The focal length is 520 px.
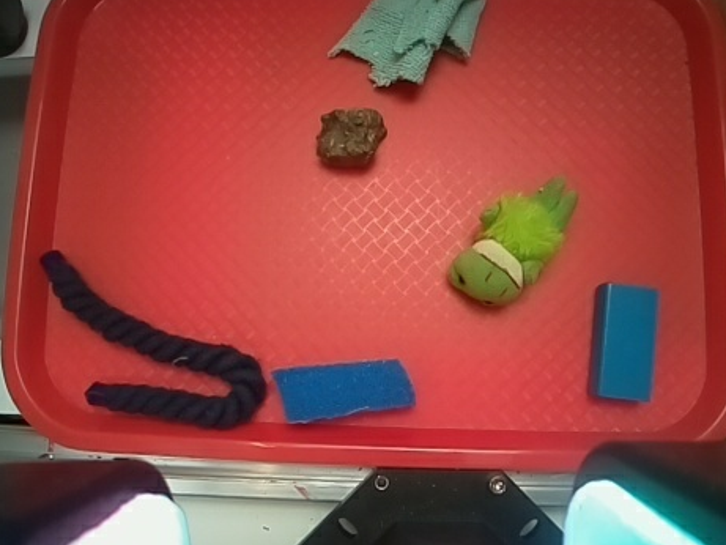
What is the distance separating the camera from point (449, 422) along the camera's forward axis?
281 mm

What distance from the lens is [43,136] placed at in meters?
0.30

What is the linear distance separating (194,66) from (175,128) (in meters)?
0.04

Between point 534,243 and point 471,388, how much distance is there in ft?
0.28

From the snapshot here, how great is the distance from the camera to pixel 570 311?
289 millimetres

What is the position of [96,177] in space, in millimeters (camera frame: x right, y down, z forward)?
(-157, -57, 303)

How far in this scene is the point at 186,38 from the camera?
31.6 centimetres

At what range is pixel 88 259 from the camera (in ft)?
0.97

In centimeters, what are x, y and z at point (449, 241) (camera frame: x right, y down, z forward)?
(4.9, -1.7, 29.5)

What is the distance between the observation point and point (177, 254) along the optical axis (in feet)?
0.97

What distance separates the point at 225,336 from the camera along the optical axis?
288 millimetres

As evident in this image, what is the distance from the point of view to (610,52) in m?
0.31

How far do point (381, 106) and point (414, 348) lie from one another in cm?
14.2

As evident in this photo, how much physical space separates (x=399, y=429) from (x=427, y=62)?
0.21 m

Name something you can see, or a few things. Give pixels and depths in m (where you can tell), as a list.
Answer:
- green animal [511,246]: 0.266 m
- brown lumpy rock [351,134]: 0.291 m
- dark navy rope [150,342]
- blue sponge [342,388]: 0.271 m
- crumpled pale teal cloth [416,11]: 0.301 m
- blue rectangular block [624,339]: 0.276 m
